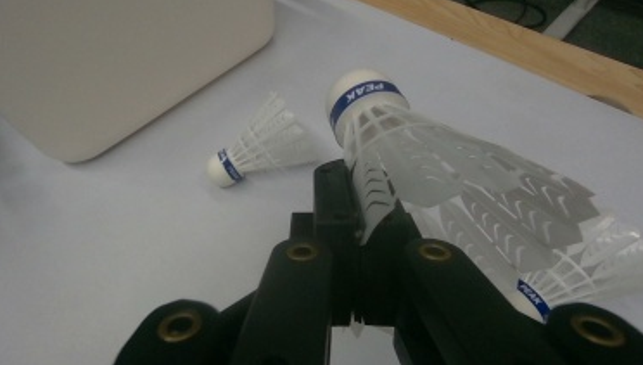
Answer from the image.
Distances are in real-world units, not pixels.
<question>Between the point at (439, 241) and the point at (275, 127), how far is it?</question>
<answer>19.5cm</answer>
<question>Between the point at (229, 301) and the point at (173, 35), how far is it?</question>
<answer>20.1cm</answer>
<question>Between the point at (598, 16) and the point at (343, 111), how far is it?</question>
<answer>179.6cm</answer>
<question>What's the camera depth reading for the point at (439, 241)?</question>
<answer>7.6cm</answer>
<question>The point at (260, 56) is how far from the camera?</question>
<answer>37.5cm</answer>
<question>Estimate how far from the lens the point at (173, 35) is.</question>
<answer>28.1cm</answer>
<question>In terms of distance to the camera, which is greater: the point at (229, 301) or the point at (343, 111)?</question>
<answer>the point at (229, 301)</answer>
